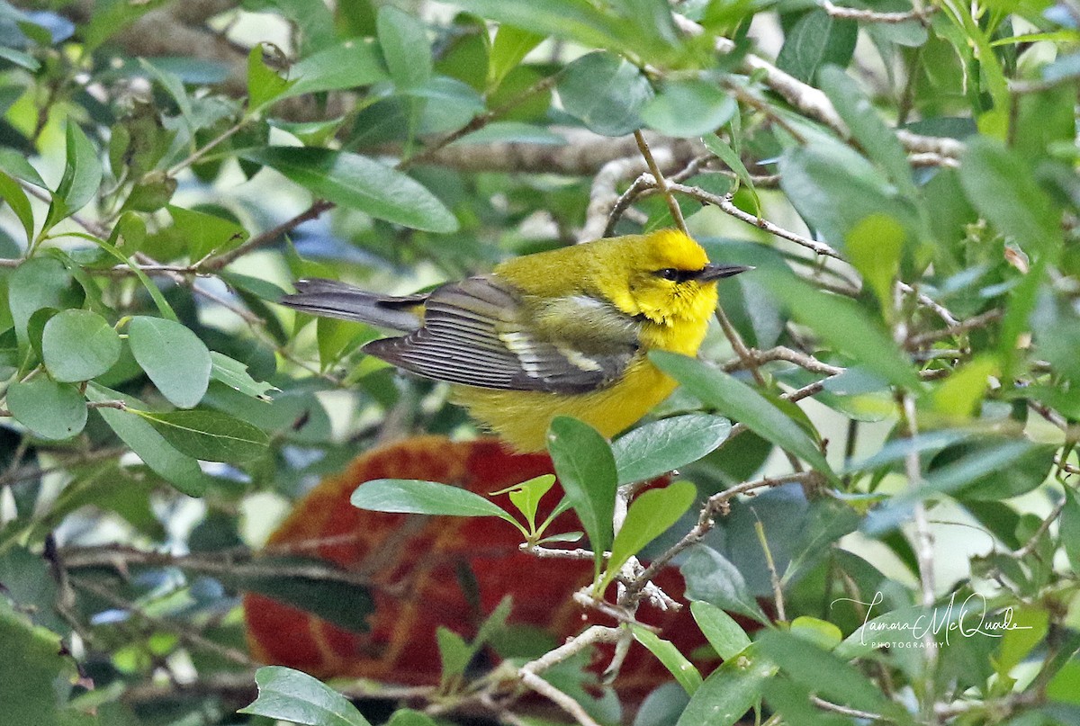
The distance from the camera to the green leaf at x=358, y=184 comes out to 32.1 centimetres.
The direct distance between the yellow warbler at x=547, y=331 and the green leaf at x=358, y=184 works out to 10.2 centimetres.
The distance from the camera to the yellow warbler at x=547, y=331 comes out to 41.2 centimetres.
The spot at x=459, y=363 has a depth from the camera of 40.1 centimetres.
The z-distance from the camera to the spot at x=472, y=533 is 35.2 centimetres.
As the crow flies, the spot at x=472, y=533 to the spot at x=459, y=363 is 6.2 centimetres.
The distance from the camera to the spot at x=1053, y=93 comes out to 23.7 centimetres.
